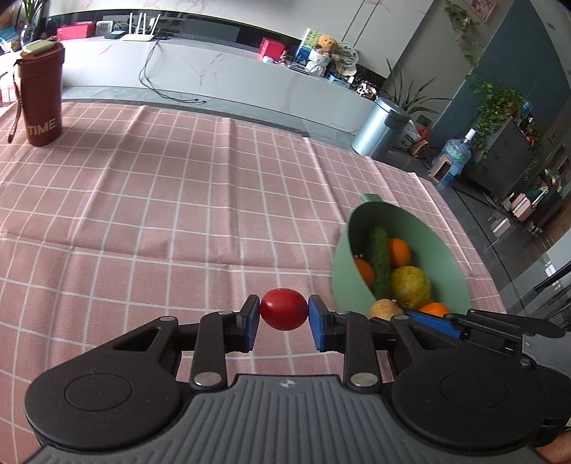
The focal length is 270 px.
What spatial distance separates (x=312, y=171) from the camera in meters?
0.464

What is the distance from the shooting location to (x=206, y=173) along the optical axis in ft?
1.171

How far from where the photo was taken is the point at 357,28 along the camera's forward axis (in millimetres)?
1359

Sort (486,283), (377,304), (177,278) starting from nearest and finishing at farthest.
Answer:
1. (377,304)
2. (177,278)
3. (486,283)

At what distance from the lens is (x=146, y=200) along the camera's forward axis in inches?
11.29

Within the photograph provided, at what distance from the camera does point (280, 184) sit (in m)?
0.404

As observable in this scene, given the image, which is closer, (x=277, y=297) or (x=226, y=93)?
(x=277, y=297)

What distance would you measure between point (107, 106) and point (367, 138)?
149.1cm

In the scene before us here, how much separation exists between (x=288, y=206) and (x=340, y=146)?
1.376 m

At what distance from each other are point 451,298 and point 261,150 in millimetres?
381

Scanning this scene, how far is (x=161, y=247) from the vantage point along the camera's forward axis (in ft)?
0.840

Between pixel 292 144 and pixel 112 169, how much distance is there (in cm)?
33.4

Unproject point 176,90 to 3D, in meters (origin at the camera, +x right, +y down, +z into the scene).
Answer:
(-0.660, -0.884, 1.319)

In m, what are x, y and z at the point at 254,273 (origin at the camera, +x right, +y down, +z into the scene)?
(-0.034, 0.037, 0.282)

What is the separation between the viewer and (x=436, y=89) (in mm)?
1805

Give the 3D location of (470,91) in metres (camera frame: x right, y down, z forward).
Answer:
(1.723, -1.384, 1.769)

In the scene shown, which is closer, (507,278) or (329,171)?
(329,171)

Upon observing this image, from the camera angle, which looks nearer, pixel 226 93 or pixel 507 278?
pixel 226 93

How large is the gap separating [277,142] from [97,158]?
32.2cm

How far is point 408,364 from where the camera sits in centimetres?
6.7

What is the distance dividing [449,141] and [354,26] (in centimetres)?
137.0

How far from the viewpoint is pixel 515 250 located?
2119 millimetres

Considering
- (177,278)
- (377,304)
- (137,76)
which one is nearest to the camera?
(377,304)
